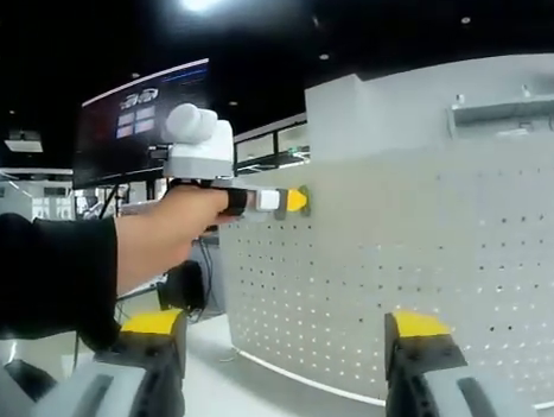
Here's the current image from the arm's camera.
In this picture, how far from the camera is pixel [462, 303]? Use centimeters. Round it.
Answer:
The depth is 21 centimeters.
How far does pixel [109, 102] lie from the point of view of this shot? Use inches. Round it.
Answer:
27 inches from the camera.
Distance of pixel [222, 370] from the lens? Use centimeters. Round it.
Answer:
I'd estimate 41 centimeters.
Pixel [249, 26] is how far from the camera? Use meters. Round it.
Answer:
Roughly 2.03 meters.
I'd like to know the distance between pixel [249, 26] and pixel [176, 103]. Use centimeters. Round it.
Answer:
Straight line: 206 centimeters.
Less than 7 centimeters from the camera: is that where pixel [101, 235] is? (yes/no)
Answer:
No.
